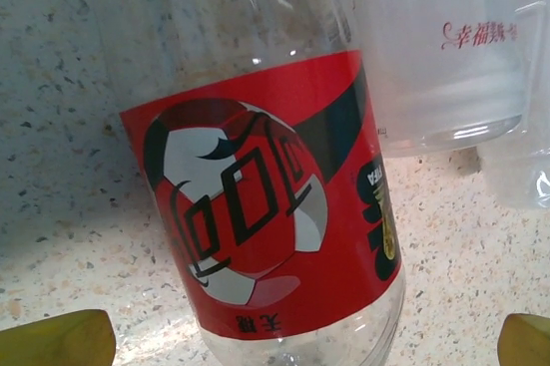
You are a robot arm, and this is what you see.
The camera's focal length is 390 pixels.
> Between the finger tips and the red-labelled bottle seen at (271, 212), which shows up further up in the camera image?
the red-labelled bottle seen at (271, 212)
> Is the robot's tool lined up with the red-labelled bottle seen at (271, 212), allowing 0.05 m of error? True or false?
true
